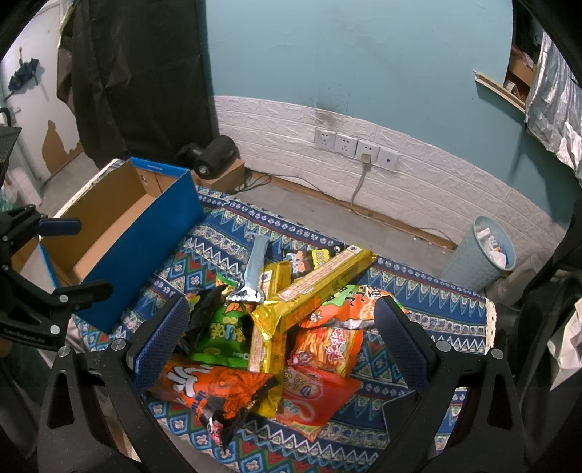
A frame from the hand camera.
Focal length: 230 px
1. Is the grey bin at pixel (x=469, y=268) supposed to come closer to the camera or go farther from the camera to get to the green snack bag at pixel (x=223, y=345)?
closer
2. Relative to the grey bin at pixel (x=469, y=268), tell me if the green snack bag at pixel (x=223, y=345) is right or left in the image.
left
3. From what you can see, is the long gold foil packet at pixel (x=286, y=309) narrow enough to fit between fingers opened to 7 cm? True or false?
true
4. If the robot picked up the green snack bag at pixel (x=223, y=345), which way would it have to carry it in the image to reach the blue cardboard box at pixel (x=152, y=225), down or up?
up
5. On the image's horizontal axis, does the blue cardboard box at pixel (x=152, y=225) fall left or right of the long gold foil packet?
left
